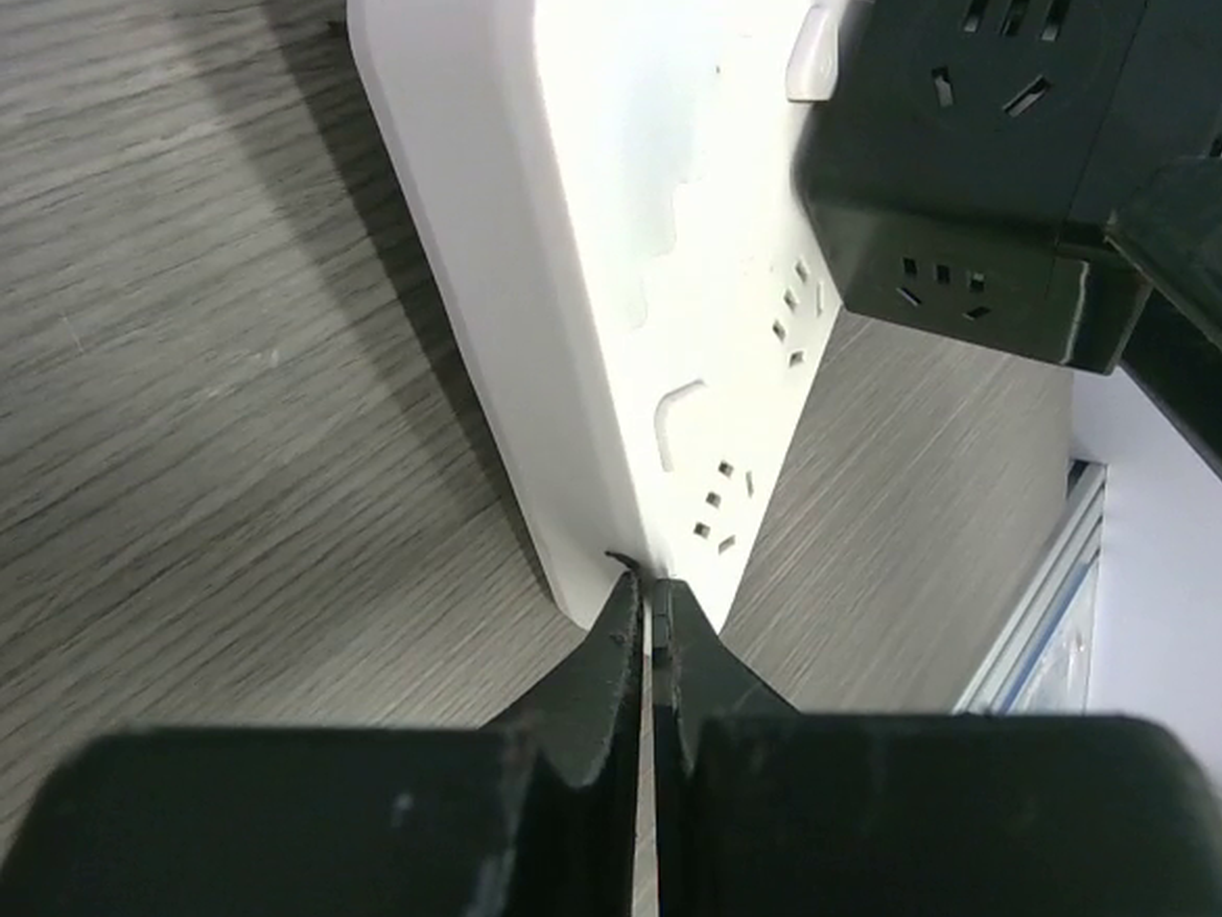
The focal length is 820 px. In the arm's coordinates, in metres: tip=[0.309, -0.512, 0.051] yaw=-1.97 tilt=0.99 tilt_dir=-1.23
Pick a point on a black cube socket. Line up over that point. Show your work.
Black cube socket: pixel (972, 155)
Spot straight below the gripper: (564, 558)
Error right in the picture: about 0.047 m
Error up in the picture: about 0.075 m
Picture right, in the arm's axes = (cos(yaw), sin(yaw)) = (cos(-1.97), sin(-1.97)) = (-0.389, -0.921)
Picture up, in the arm's axes = (-sin(yaw), cos(yaw)) = (0.921, -0.389)
Move = error right * picture right + error up * picture up = 0.047 * (-0.389, -0.921) + 0.075 * (0.921, -0.389) = (0.051, -0.072) m
New position = tip + move = (0.309, -0.512) + (0.051, -0.072) = (0.360, -0.584) m
Distance to move = sqrt(0.051^2 + (-0.072)^2) = 0.088 m
Lined up before the move (within 0.02 m)? 0.088 >= 0.02, so no
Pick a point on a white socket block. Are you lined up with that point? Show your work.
White socket block: pixel (592, 138)
Spot straight below the gripper: (564, 558)
Error right in the picture: about -0.024 m, after correcting for the viewing angle (in raw pixels, the point is right of the landing spot)
Error up in the picture: about 0.072 m
Picture right, in the arm's axes = (cos(yaw), sin(yaw)) = (cos(-1.97), sin(-1.97)) = (-0.389, -0.921)
Picture up, in the arm's axes = (-sin(yaw), cos(yaw)) = (0.921, -0.389)
Move = error right * picture right + error up * picture up = -0.024 * (-0.389, -0.921) + 0.072 * (0.921, -0.389) = (0.076, -0.006) m
New position = tip + move = (0.309, -0.512) + (0.076, -0.006) = (0.385, -0.518) m
Distance to move = sqrt(0.076^2 + (-0.006)^2) = 0.076 m
Lined up (within 0.02 m)? 0.076 >= 0.02, so no
